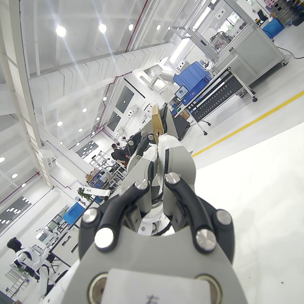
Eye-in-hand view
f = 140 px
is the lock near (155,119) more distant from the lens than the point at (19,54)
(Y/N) N.
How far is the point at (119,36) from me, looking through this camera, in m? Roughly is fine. 4.35 m.
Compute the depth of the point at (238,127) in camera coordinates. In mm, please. 2130 mm.
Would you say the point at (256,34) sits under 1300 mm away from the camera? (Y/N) N.
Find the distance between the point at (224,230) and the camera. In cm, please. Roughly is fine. 6 cm.
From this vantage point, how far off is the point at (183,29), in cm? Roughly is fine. 290 cm.
